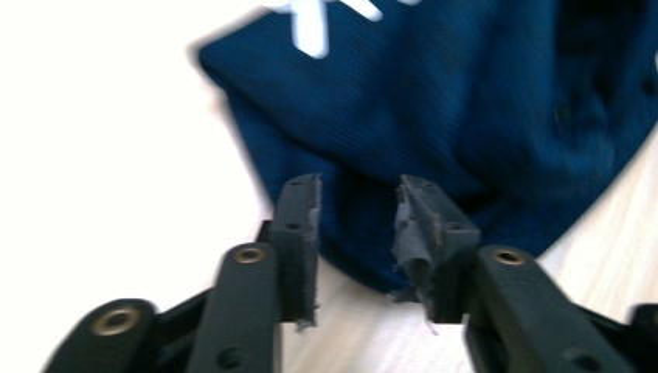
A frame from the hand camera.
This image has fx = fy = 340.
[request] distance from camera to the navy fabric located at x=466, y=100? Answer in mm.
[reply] About 147 mm.
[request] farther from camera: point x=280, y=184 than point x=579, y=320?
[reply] Yes.
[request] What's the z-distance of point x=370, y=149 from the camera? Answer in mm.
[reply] About 152 mm.
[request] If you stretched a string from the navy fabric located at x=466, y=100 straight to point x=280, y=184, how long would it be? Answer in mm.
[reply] About 92 mm.
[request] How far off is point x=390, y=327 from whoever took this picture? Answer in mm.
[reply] About 143 mm.
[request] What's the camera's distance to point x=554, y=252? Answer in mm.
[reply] About 164 mm.
